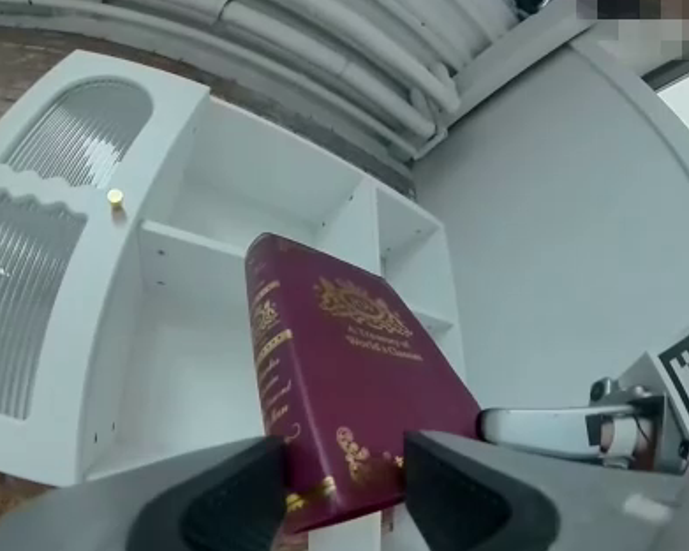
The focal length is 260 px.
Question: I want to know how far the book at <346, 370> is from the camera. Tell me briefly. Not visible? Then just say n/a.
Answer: 134 millimeters or so.

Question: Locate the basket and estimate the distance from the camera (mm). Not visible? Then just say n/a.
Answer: n/a

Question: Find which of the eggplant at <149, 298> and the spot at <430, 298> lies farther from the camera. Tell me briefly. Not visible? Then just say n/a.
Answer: n/a

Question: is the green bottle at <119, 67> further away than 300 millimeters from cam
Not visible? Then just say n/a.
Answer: n/a

